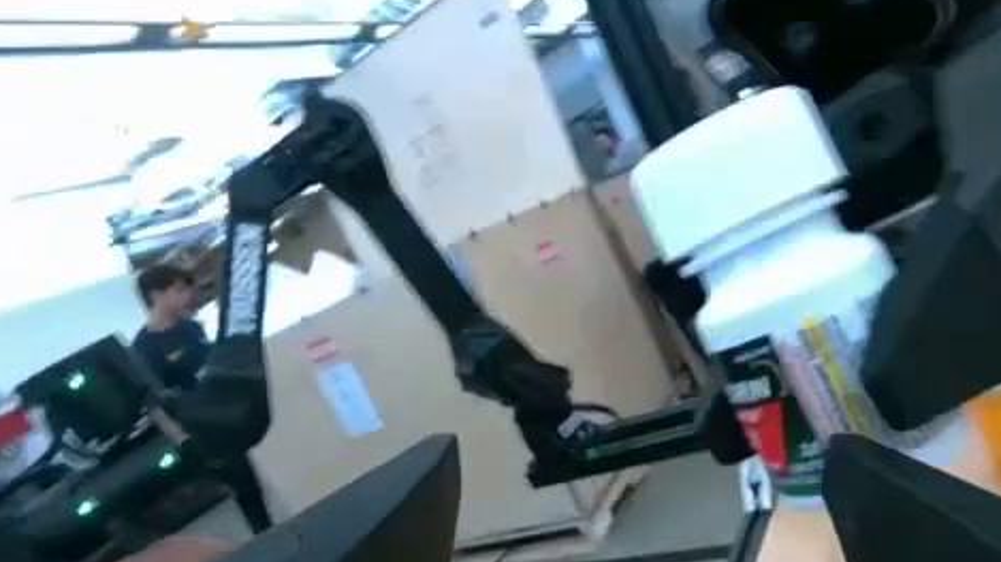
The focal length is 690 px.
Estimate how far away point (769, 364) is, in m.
0.12
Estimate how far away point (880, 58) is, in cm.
17.6
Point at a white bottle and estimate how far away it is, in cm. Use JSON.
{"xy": [737, 184], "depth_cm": 11.7}
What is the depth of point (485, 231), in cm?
234.7
